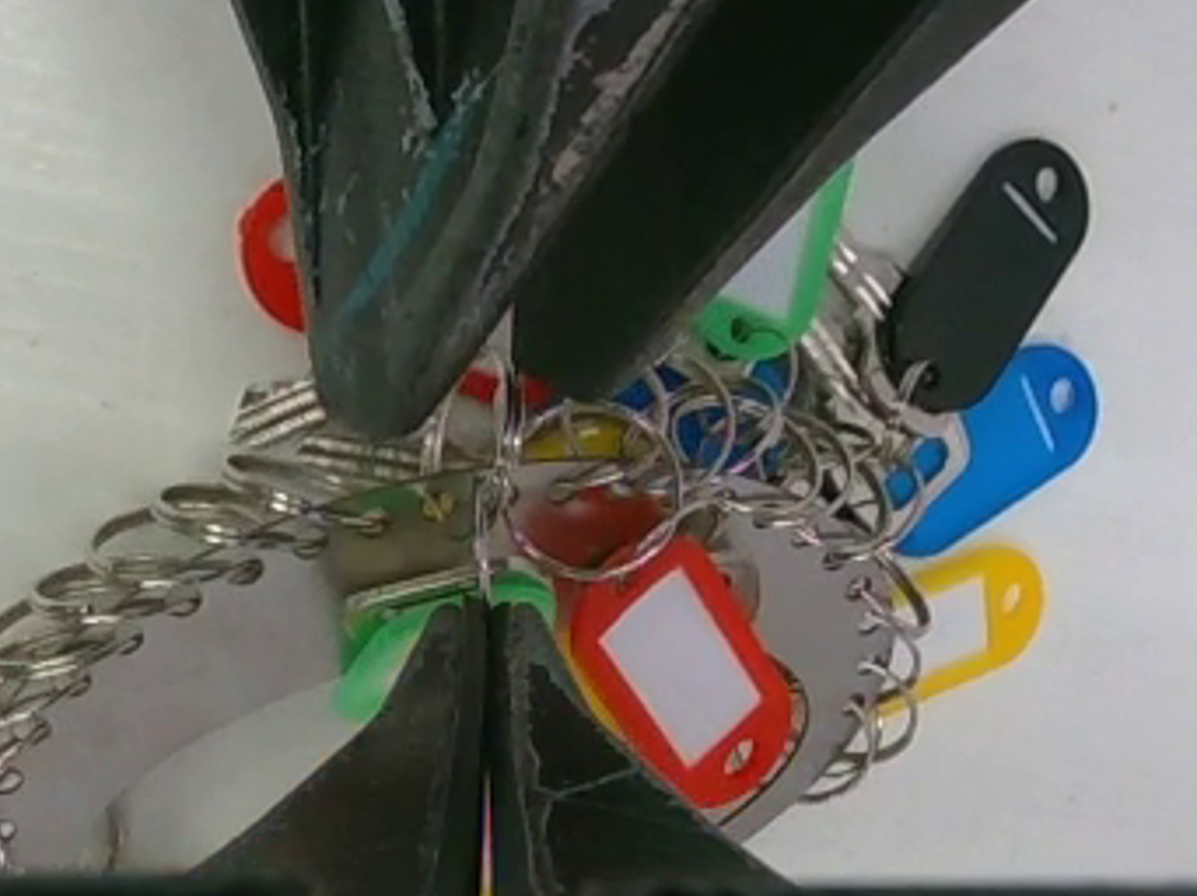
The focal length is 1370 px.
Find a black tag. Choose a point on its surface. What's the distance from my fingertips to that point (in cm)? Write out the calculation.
Where the fingertips would meet: at (490, 631), depth ≈ 14.9 cm
Black tag: at (971, 299), depth ≈ 21.1 cm
Ahead = object depth − fingertip depth = 21.1 − 14.9 = 6.2 cm
Right of the fingertips ≈ 7.3 cm
Down from the fingertips ≈ -4.4 cm
Distance = √(ahead² + right² + down²) = √(6.2² + 7.3² + (-4.4)²) = 10.5 cm
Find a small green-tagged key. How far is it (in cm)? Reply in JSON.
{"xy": [768, 306], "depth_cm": 19.4}
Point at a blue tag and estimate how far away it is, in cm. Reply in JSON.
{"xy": [1034, 428], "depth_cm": 22.4}
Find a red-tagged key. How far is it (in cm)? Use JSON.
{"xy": [666, 649], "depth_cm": 17.6}
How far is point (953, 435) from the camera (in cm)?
21.8
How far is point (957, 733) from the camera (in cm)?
23.9
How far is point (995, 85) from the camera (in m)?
0.21
